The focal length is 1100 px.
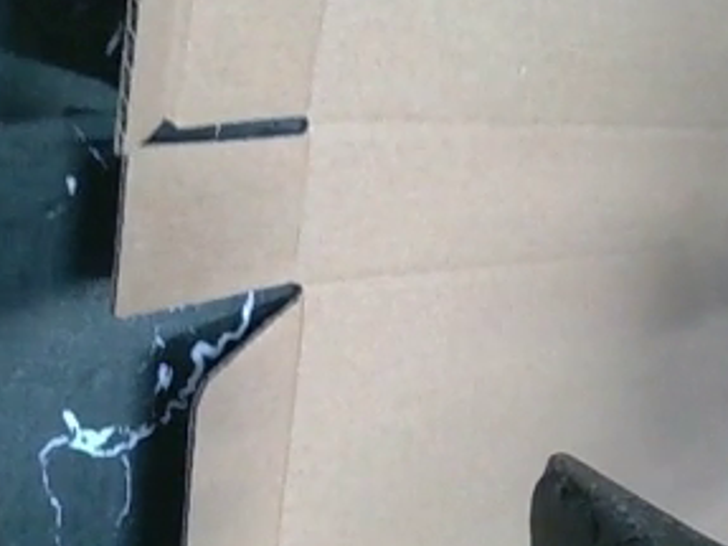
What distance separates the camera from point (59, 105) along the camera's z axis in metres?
0.155

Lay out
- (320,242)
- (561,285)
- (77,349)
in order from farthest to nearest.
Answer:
(561,285), (320,242), (77,349)

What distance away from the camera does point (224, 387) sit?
18.5cm

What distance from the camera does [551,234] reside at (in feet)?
0.766

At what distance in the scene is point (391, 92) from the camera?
0.194 m

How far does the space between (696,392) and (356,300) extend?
0.127 metres

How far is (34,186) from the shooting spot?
0.514ft

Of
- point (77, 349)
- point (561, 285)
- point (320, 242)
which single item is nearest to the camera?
point (77, 349)

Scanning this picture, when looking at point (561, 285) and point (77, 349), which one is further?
point (561, 285)

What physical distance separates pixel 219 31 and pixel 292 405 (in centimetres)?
6.9

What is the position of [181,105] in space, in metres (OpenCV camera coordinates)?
(-0.028, -0.025, 0.165)

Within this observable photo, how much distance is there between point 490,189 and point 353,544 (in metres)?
0.077

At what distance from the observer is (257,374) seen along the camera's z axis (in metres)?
0.191

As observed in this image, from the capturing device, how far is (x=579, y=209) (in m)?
0.238

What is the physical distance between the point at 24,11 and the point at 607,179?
13.5 centimetres

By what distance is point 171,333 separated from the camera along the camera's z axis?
180mm

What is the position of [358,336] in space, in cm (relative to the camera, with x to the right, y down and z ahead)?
(-0.1, 1.2, 20.7)

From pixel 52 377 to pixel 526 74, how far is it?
10.6 centimetres

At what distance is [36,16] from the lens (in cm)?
14.9

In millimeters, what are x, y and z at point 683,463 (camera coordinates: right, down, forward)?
(85, 51, 299)

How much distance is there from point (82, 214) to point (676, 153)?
144mm

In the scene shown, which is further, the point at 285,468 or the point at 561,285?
the point at 561,285
